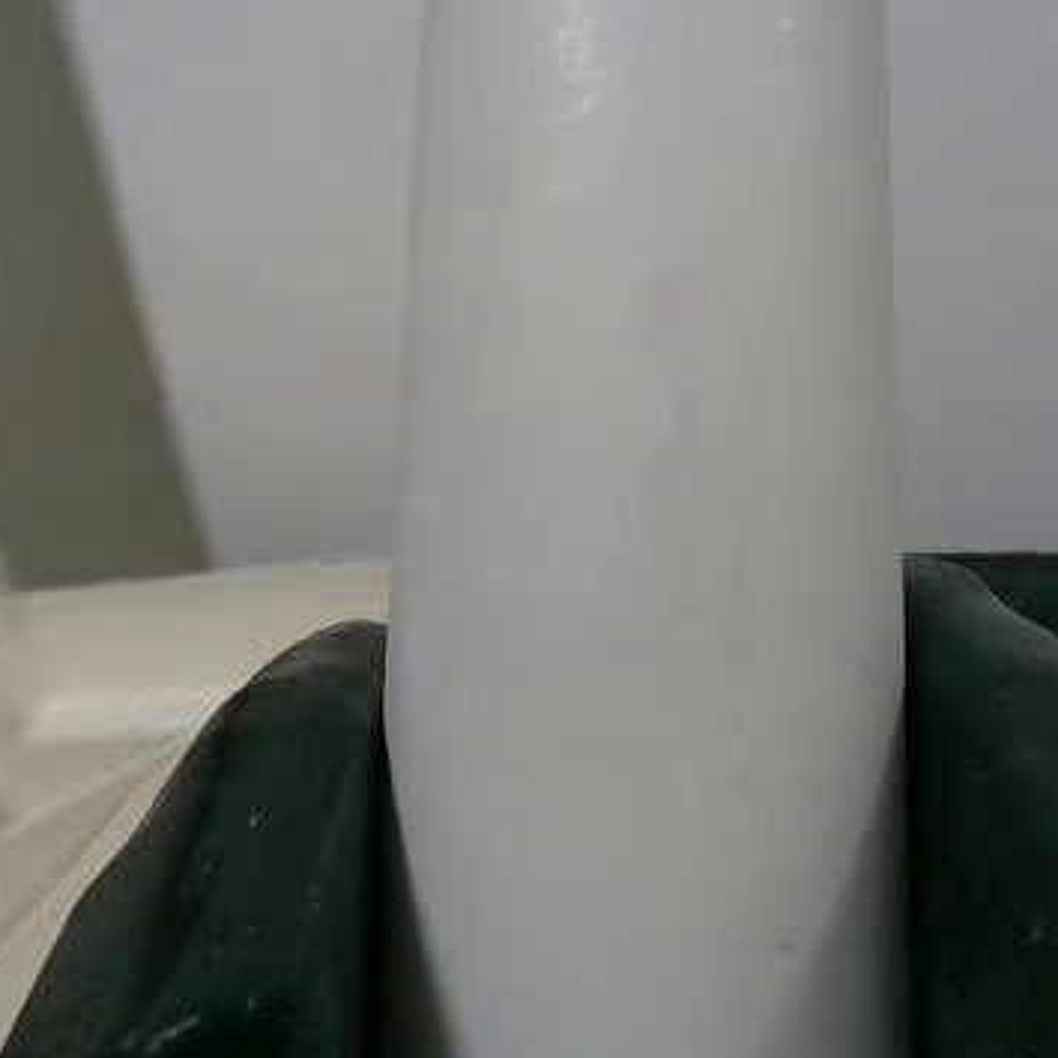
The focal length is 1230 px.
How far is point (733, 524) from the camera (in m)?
0.07
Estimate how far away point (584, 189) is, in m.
0.07
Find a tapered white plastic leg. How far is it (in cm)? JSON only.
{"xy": [647, 605], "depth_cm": 6.9}
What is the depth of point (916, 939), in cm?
7.4
